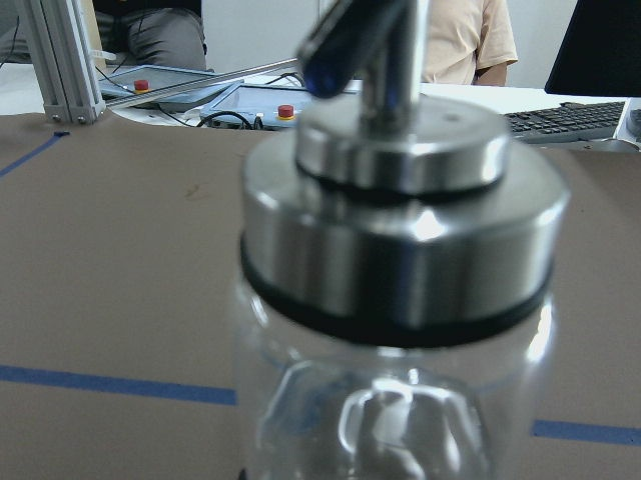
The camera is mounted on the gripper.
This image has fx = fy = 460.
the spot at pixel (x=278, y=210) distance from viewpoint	13 inches.
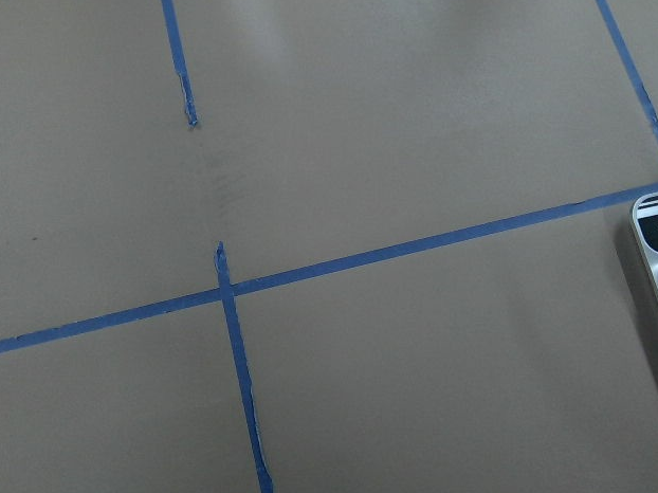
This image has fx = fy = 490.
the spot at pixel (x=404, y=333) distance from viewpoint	16 inches.
